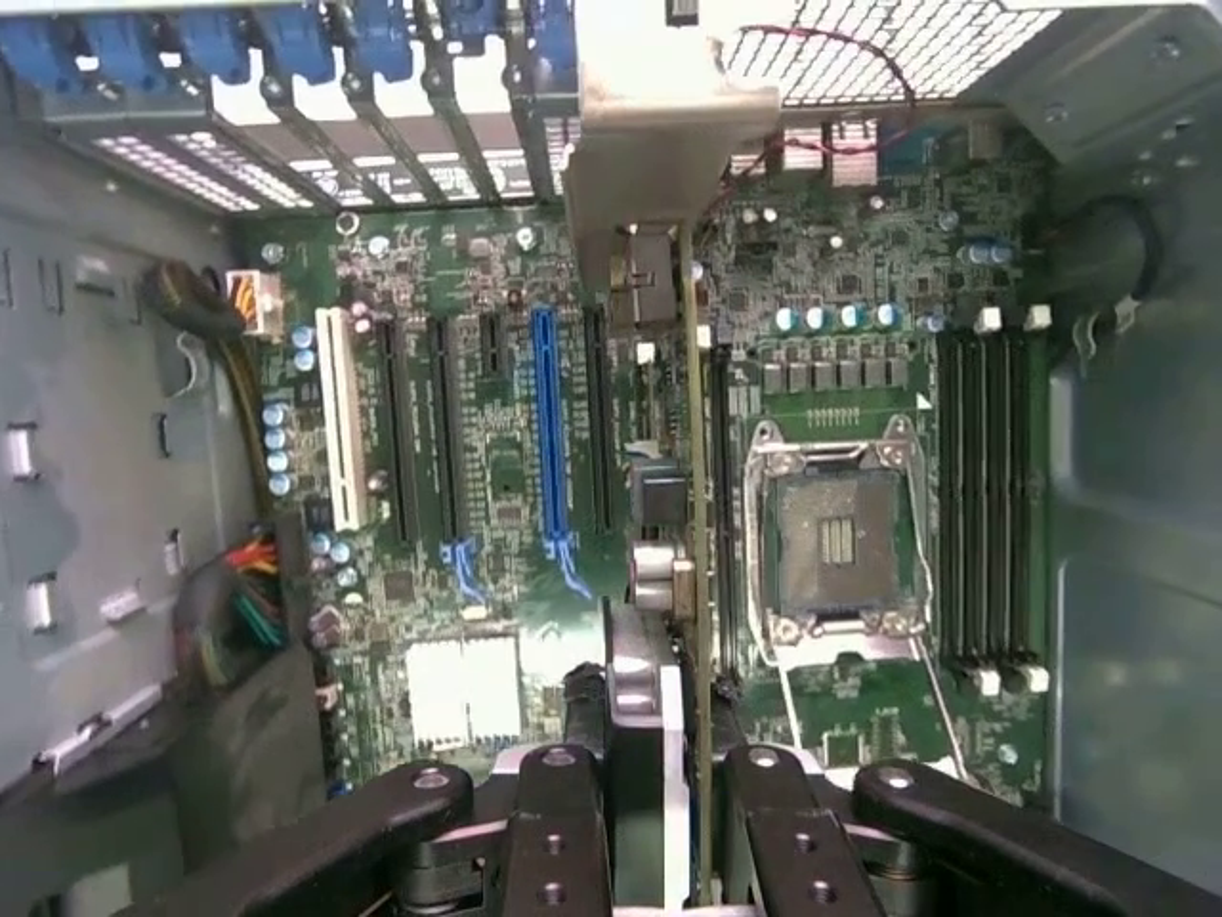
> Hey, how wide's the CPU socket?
7.5 cm, roughly.
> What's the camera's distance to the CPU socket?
Depth: 30.9 cm.
